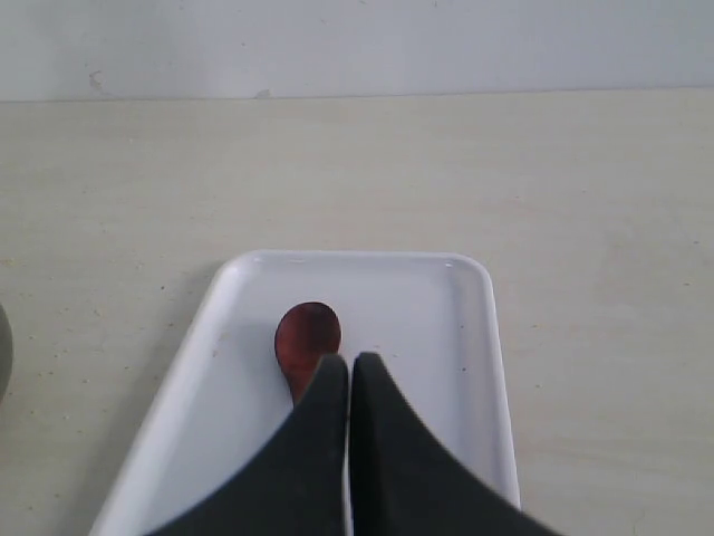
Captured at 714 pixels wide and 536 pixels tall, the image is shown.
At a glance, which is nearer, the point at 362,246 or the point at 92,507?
the point at 92,507

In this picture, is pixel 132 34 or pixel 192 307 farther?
pixel 132 34

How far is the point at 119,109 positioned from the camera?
2.289 ft

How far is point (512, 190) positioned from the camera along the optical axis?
1.629ft

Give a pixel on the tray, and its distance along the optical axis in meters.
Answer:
(474, 336), 0.352 meters

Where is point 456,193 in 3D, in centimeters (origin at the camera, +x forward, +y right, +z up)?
(49.7, 9.2, 4.8)

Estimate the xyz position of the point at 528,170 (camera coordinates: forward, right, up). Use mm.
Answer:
(522, 164, 72)

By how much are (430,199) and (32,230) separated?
1.146 feet

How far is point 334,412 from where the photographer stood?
0.090m

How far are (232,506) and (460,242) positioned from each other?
387mm

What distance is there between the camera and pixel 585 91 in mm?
667

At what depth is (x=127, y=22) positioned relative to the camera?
638mm

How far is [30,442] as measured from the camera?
0.310 meters

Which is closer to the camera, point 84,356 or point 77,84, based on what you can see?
point 84,356

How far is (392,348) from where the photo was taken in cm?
34.9

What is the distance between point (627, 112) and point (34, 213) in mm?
613

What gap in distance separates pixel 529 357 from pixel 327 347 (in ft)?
0.406

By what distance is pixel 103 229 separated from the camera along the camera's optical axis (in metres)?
0.481
